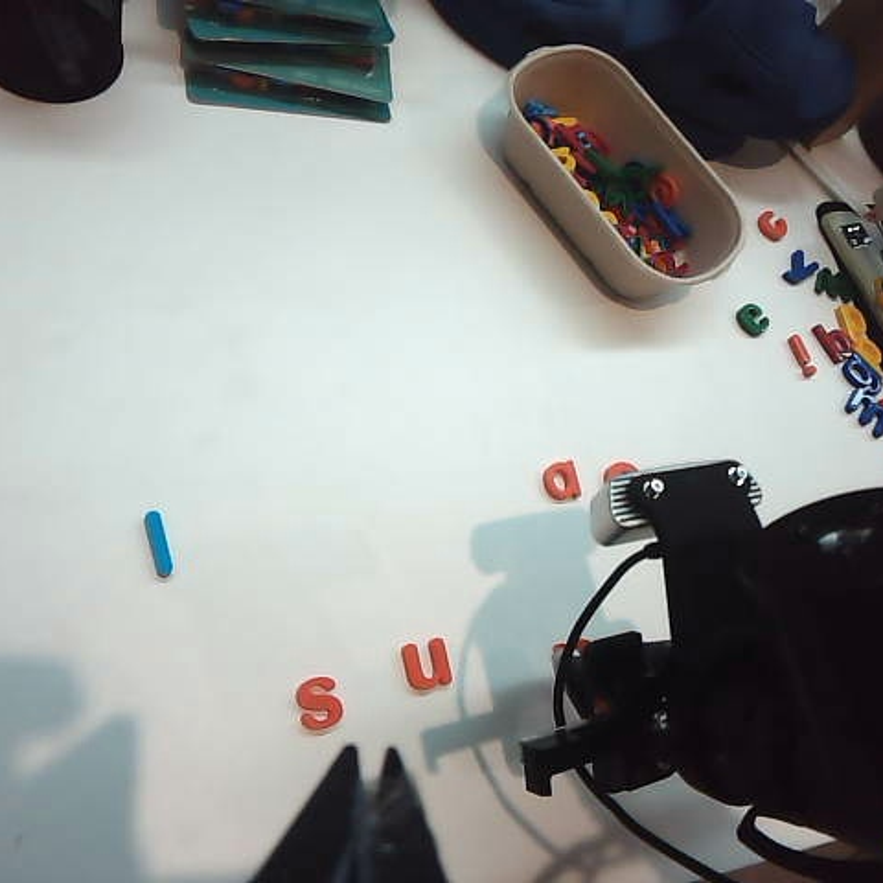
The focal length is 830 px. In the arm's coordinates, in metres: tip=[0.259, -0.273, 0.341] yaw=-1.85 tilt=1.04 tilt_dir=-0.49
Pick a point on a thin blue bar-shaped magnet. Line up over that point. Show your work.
Thin blue bar-shaped magnet: at (162, 560)
Where the gripper would land: (175, 859)
Gap right in the picture ~ -0.029 m
Gap up in the picture ~ 0.125 m
Picture right, in the arm's axes = (cos(yaw), sin(yaw)) = (cos(-1.85), sin(-1.85)) = (-0.276, -0.961)
Picture up, in the arm's axes = (-sin(yaw), cos(yaw)) = (0.961, -0.276)
Move = gap right * picture right + gap up * picture up = -0.029 * (-0.276, -0.961) + 0.125 * (0.961, -0.276) = (0.128, -0.007) m
Goal = tip + move = (0.259, -0.273) + (0.128, -0.007) = (0.387, -0.280) m
Length of the move = sqrt(0.128**2 + (-0.007)**2) = 0.128 m
Lined up to begin with (within 0.02 m)? 0.128 >= 0.02, so no
